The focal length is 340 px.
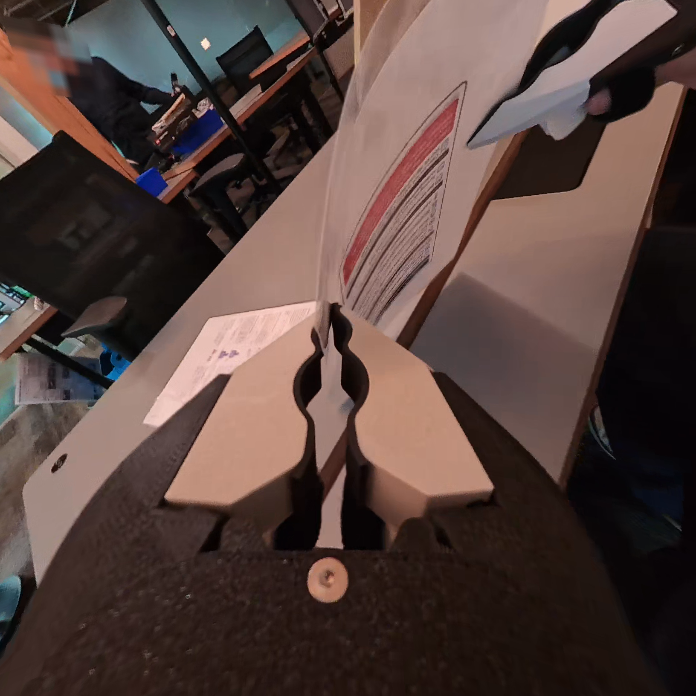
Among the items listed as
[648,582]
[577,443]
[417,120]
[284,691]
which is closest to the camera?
[284,691]

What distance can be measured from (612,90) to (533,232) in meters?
0.20

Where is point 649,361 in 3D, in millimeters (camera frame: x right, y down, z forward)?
(356, 15, 423)

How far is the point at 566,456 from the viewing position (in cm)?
24.5

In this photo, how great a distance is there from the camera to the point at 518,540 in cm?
6.0

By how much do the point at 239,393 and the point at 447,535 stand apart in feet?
0.19

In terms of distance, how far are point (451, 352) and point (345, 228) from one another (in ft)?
0.77

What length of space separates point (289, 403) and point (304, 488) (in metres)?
0.02

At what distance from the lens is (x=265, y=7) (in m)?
4.07

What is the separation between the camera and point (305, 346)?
106mm

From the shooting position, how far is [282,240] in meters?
0.70

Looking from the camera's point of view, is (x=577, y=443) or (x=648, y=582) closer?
(x=577, y=443)

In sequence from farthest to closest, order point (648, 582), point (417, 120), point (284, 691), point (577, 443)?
point (648, 582), point (577, 443), point (417, 120), point (284, 691)

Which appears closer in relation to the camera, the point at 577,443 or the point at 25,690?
the point at 25,690

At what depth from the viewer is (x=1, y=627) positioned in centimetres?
134.3

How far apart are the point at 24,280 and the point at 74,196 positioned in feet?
0.92

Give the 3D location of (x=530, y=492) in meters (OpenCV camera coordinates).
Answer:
(0.035, 0.027, 0.068)

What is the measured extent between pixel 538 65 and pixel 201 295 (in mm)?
694

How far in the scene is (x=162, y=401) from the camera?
54.7 cm

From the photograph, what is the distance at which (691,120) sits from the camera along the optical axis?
116.7cm

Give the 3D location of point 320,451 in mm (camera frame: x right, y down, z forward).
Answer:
(-30, 102, 344)

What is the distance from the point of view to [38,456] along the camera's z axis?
89.42 inches

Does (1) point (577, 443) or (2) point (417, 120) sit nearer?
(2) point (417, 120)
